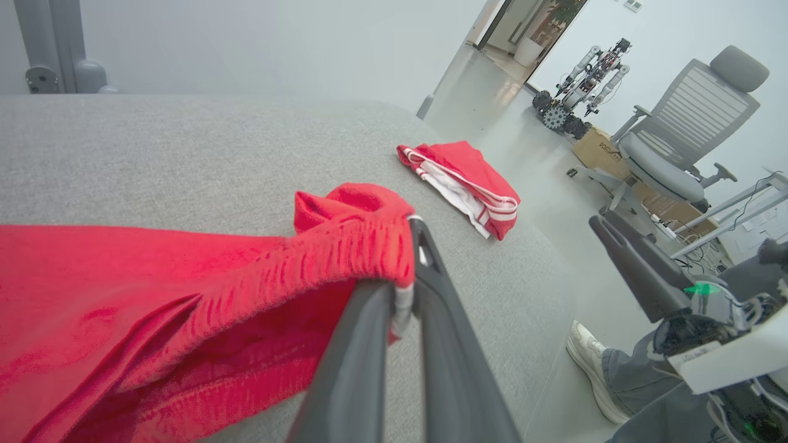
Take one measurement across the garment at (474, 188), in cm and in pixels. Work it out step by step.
Real size ≈ 16.0 cm
Edge pixels: (427, 145), (514, 223)
Apparent size = √((514 - 427)² + (223 - 145)²) = 117 px
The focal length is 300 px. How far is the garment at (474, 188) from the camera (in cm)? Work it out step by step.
Depth = focal length × real size / apparent size = 300 × 16.0 / 117 = 41.0 cm
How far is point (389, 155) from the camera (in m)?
0.419
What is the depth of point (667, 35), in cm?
251.1
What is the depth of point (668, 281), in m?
0.196
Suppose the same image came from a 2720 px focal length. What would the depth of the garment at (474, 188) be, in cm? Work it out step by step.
Depth = focal length × real size / apparent size = 2720 × 16.0 / 117 = 372.0 cm
